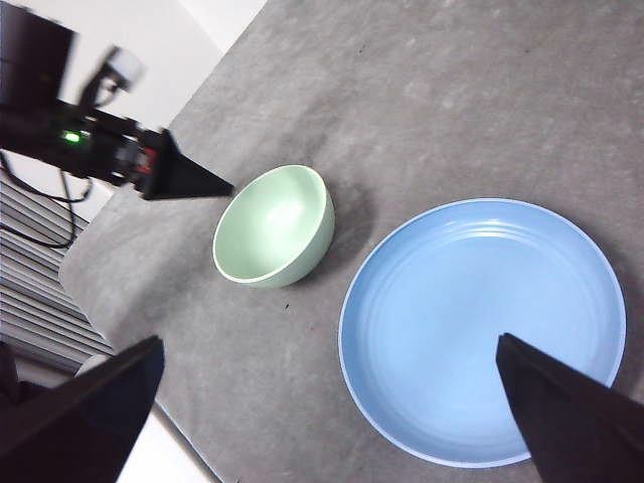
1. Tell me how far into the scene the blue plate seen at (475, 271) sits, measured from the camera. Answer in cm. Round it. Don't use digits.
thirty-six centimetres
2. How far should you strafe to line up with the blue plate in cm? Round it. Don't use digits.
eleven centimetres right
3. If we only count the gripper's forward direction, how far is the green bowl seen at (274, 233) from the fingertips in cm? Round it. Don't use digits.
thirty-seven centimetres
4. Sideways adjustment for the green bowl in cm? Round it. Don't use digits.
six centimetres left
